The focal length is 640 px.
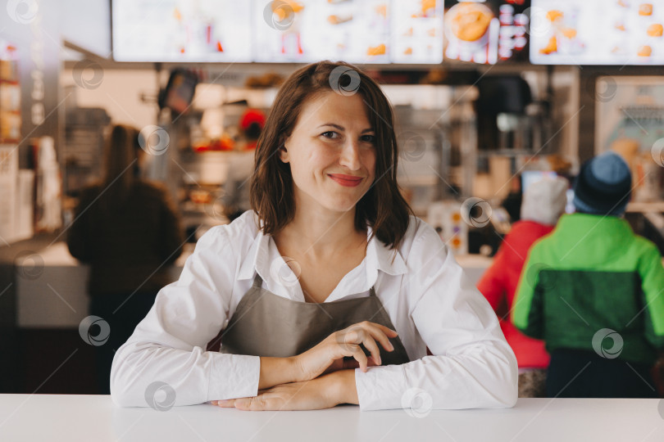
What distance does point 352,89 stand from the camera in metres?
1.45

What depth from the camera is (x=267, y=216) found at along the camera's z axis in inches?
60.0

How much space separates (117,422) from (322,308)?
49cm

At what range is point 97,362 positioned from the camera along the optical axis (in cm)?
304

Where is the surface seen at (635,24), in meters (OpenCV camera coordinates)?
(1.75, -1.13, 3.71)

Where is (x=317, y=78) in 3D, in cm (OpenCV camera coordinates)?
(-3, -33, 149)

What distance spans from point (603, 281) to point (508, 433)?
114cm

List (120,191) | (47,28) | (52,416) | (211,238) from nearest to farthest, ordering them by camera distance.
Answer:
(52,416), (211,238), (120,191), (47,28)

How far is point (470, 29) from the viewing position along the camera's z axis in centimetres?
377

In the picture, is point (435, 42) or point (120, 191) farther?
point (435, 42)

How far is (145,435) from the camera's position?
1.02 metres

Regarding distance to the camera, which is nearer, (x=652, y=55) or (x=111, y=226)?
(x=111, y=226)

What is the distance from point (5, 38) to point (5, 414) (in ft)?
8.35

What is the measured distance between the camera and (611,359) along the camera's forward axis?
1.97 metres

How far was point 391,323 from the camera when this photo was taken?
1466 millimetres

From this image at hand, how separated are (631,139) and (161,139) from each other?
2901 millimetres

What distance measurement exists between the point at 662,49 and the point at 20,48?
3.57 metres

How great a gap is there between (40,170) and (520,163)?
2773 mm

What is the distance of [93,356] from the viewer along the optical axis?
128 inches

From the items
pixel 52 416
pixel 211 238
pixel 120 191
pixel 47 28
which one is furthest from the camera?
pixel 47 28

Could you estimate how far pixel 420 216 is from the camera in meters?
3.97

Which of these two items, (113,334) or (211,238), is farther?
(113,334)

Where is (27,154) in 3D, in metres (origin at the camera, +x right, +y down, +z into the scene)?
(-1.59, -0.35, 3.37)
